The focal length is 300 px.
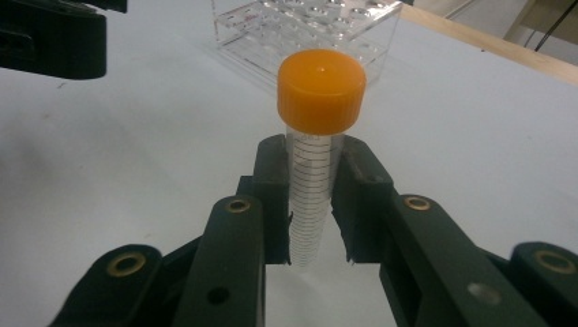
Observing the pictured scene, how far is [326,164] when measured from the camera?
0.244ft

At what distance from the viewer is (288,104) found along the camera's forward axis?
0.061 metres

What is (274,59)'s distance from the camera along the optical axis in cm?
27.4

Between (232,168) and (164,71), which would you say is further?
(164,71)

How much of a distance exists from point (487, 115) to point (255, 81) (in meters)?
0.217

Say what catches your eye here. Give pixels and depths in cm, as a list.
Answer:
- tube [315,170]: 7.5 cm

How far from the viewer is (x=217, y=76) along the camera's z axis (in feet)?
0.928

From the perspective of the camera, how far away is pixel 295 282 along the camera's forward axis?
0.541ft

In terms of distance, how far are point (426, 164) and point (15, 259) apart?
27.0 centimetres

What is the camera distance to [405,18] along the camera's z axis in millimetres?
427

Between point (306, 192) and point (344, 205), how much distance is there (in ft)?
0.036

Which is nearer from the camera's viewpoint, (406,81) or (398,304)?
(398,304)

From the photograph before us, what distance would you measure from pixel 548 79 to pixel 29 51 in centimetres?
42.4

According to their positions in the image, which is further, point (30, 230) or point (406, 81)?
point (406, 81)

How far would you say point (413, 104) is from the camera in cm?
27.4

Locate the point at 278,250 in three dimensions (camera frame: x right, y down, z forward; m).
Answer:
(-0.003, 0.023, 0.077)

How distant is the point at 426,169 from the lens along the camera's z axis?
0.224 meters

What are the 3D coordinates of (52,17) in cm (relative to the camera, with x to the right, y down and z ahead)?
(-7.6, -4.7, 9.5)
